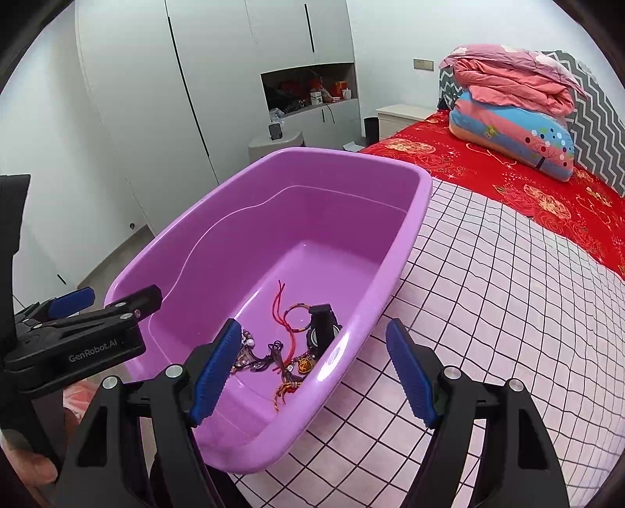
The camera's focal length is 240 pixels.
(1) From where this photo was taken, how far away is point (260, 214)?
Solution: It's 14.6 inches away.
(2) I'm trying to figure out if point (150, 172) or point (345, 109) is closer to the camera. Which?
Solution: The closer one is point (150, 172).
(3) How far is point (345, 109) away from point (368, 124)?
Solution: 10.8 inches or so.
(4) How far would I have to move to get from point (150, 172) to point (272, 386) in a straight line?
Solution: Roughly 53.1 inches in a straight line.
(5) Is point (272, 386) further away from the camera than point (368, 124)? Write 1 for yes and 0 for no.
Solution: 0
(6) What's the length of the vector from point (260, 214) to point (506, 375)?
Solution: Best guess: 18.1 inches.
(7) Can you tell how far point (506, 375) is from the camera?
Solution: 9.4 inches or so.
